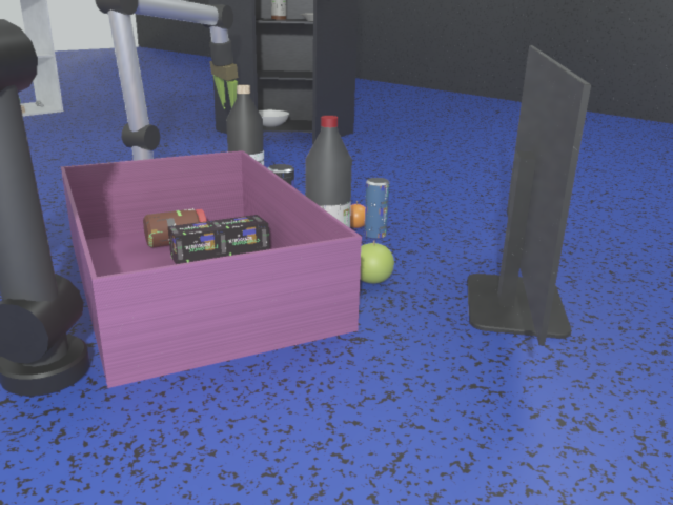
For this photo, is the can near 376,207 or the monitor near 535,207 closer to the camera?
monitor
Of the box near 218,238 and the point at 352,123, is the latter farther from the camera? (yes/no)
yes
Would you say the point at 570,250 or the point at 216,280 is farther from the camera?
point at 570,250
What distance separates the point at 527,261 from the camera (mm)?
1013
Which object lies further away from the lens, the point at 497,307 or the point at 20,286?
point at 497,307
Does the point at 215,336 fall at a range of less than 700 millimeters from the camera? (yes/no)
no
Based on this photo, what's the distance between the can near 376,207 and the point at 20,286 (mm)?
781
